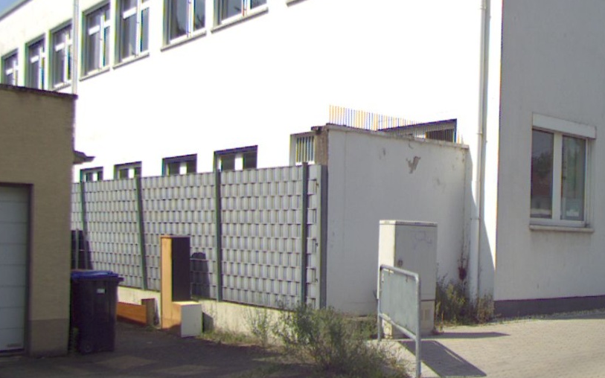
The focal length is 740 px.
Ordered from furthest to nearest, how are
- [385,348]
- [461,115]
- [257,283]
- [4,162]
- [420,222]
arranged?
[461,115], [420,222], [257,283], [4,162], [385,348]

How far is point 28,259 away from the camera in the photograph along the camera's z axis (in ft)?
32.0

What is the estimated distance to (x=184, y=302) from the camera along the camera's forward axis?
11885mm

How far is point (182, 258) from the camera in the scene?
12314 millimetres

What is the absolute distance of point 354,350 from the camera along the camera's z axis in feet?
22.6

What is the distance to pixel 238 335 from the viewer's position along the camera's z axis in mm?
11224

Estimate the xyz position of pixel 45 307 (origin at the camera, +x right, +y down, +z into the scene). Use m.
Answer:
(-3.30, 1.49, 9.81)

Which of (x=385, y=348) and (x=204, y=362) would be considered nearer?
(x=385, y=348)

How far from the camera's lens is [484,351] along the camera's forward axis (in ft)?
26.8

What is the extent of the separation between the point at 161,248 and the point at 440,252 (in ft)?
15.3

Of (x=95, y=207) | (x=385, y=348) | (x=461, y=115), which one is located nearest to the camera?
(x=385, y=348)

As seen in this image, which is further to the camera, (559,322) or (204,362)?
(559,322)

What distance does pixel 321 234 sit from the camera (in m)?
10.2

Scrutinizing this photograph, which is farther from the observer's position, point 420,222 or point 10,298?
point 420,222

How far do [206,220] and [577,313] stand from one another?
6464 mm

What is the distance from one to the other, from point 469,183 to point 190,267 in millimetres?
4875

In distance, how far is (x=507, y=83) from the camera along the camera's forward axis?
1163 centimetres

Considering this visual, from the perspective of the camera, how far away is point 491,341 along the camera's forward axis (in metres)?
8.88

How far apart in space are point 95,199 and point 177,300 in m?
4.26

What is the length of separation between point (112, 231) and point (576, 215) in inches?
352

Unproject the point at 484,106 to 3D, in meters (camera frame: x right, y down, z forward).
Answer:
(2.94, -1.28, 11.75)

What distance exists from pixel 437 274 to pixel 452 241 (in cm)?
238

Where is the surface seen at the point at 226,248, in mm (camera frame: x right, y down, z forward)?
(-1202, 933, 12056)
